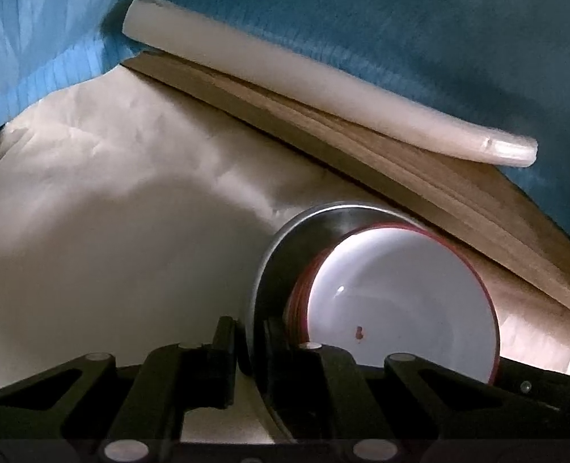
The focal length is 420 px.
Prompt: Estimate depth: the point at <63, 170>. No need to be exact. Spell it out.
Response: one hundred eighty-one millimetres

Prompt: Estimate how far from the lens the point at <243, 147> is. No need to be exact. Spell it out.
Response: two hundred twenty-four millimetres

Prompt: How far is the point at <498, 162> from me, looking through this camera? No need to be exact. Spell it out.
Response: two hundred sixteen millimetres

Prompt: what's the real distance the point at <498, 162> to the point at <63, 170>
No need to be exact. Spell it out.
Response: two hundred twenty-seven millimetres

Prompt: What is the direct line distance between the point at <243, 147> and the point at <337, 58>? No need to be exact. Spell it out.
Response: sixty-eight millimetres

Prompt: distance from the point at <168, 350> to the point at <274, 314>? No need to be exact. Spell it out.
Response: fifty-five millimetres

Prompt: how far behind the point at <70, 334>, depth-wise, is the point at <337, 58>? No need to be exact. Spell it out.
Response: forty-six millimetres

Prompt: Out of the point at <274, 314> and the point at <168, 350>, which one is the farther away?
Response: the point at <274, 314>

